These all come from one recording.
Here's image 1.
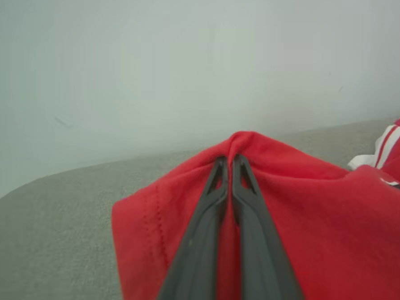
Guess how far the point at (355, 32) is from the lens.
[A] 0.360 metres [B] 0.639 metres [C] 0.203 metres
[A]
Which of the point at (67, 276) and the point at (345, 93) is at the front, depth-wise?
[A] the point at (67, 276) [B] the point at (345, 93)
[A]
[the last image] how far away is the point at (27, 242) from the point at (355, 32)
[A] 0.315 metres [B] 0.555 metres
[B]
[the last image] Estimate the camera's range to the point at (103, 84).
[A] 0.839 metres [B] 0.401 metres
[B]
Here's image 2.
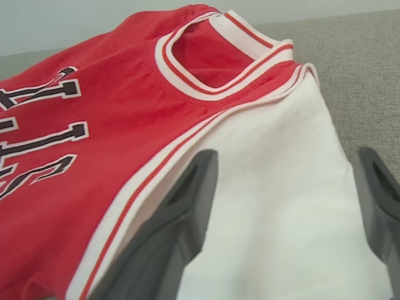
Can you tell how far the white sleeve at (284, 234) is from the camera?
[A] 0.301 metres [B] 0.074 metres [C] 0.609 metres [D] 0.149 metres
[D]
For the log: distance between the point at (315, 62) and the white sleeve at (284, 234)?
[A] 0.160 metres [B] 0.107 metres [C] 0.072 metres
[A]
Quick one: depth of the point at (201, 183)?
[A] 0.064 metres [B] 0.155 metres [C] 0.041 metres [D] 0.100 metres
[D]
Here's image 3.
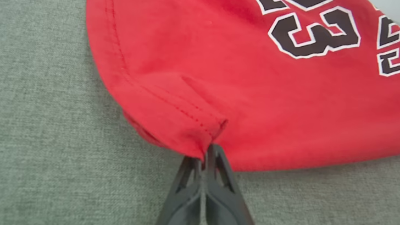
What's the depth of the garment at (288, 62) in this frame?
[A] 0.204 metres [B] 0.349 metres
[A]
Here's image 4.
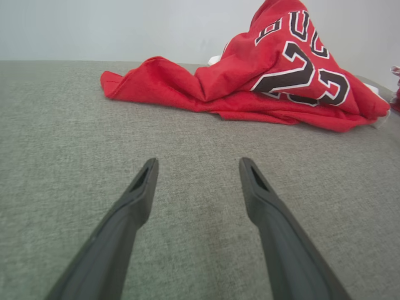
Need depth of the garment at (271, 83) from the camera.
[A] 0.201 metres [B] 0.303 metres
[A]
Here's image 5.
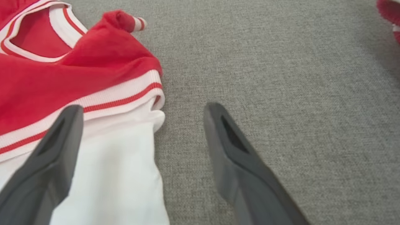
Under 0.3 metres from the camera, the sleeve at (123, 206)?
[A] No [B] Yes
[B]
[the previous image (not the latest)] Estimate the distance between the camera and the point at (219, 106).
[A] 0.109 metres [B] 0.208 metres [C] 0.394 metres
[B]
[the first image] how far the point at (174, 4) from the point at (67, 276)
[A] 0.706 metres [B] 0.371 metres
[B]
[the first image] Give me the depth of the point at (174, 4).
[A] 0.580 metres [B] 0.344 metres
[B]
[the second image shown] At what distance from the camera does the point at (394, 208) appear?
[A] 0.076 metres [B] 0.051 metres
[A]
